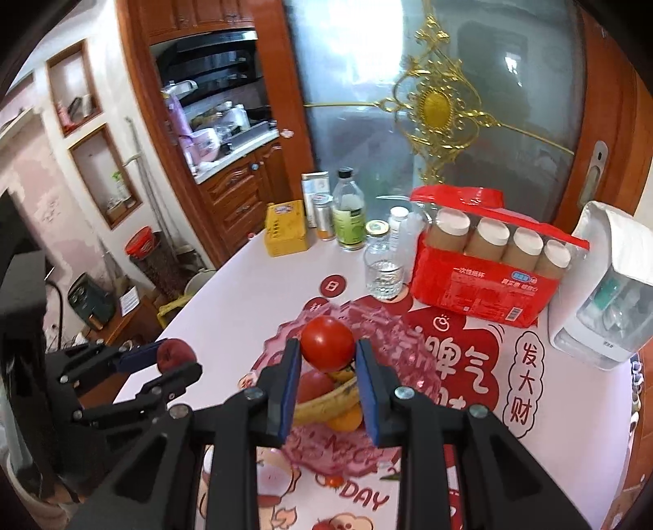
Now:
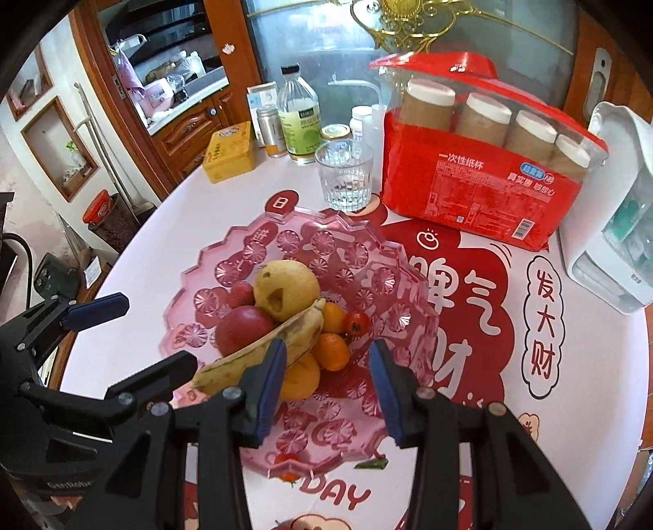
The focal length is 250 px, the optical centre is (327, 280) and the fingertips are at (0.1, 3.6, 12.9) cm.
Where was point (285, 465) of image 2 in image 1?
[332, 476]
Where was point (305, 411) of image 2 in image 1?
[350, 440]
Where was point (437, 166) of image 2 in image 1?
[452, 275]
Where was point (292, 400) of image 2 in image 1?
[341, 431]
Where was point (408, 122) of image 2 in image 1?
[433, 246]
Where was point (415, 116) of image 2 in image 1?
[438, 241]
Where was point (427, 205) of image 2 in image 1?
[442, 299]
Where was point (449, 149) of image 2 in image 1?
[461, 264]
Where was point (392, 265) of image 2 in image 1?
[414, 344]
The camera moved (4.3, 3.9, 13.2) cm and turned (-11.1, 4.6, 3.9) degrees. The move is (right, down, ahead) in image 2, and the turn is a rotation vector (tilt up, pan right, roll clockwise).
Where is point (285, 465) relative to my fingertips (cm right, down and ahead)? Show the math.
Match in image 1: (332, 476)
Lens distortion: too large to triangulate
Depth: about 15.7 cm
Right of the camera: about -3.4 cm
Down from the camera: about 14.7 cm
From the fingertips = (right, down, depth) - fingertips = (-3.4, 14.7, 15.7) - (0.1, 3.6, 12.9) = (-3.5, 11.1, 2.8) cm
Between the fingers? no
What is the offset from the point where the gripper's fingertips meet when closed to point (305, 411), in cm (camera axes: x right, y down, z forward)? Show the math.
Match in image 1: (350, 440)
Lens distortion: too large to triangulate
Depth: about 22.9 cm
Right of the camera: about -2.2 cm
Down from the camera: about 13.4 cm
From the fingertips = (right, down, depth) - fingertips = (-2.2, 13.4, 22.9) - (0.1, 3.6, 12.9) = (-2.3, 9.8, 10.0) cm
Between the fingers? no
